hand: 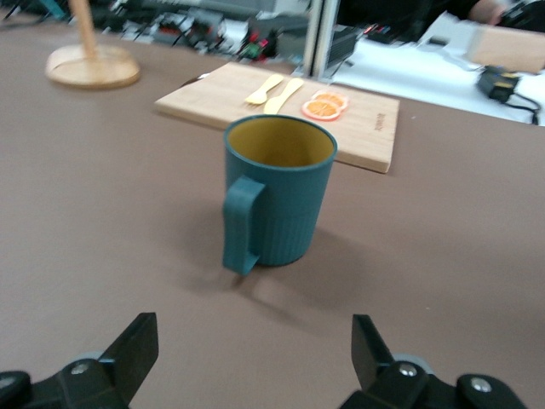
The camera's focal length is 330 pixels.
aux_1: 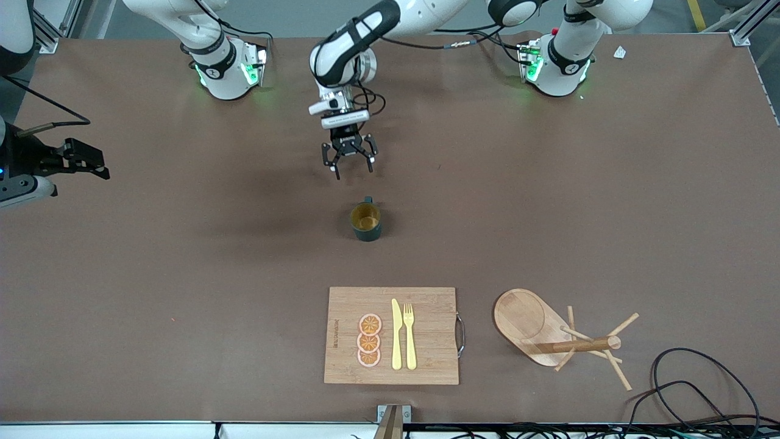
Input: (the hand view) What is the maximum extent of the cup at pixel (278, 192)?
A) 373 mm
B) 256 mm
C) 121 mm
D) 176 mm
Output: C
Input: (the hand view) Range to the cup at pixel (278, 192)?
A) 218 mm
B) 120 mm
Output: A
